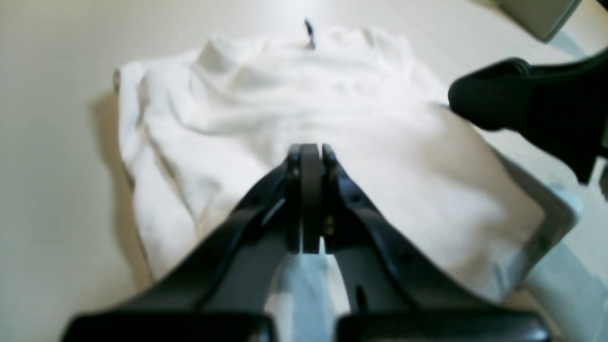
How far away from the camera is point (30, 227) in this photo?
0.436ft

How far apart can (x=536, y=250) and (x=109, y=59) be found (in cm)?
34.4

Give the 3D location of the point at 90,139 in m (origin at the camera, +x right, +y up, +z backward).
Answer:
(-0.143, 0.022, -0.167)

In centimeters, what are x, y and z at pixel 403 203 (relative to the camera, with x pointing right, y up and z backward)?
(6.3, -2.0, -17.2)

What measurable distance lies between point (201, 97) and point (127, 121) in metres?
0.05

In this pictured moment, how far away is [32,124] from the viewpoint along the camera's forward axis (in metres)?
0.17

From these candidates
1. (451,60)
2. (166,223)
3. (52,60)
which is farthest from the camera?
(451,60)

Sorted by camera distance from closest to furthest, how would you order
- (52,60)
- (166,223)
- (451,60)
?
(166,223)
(52,60)
(451,60)

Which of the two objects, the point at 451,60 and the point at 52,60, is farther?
the point at 451,60

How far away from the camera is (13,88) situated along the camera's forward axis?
179 millimetres

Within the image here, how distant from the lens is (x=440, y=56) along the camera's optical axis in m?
0.29

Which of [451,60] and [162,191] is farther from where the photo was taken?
[451,60]

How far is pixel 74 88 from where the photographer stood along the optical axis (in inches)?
7.36

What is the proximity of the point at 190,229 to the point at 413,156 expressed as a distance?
15.9 centimetres

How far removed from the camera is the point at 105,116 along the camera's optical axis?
7.01 inches

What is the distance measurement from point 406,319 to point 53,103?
0.25 metres

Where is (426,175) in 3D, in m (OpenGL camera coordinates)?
(0.085, -0.001, -0.187)

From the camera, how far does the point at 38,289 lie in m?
0.12

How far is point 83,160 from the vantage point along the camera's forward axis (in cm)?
15.8

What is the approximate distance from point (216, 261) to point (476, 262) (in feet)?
0.52

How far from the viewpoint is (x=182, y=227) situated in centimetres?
14.2

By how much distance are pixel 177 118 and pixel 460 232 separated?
0.676 ft
